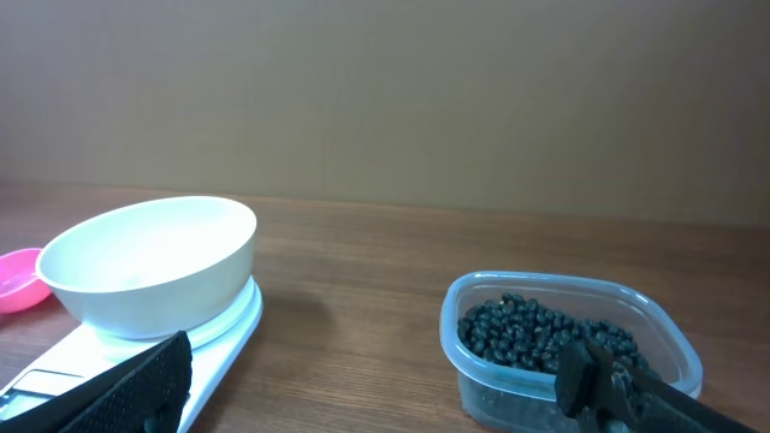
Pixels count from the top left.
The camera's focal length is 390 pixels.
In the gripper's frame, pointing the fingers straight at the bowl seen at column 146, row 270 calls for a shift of 23.7 centimeters to the left and 14.0 centimeters down.
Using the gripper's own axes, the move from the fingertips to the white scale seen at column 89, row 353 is 24.1 centimeters to the left, 16.3 centimeters down and 16.8 centimeters forward.
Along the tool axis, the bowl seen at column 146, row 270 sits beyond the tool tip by 25.7 centimeters.
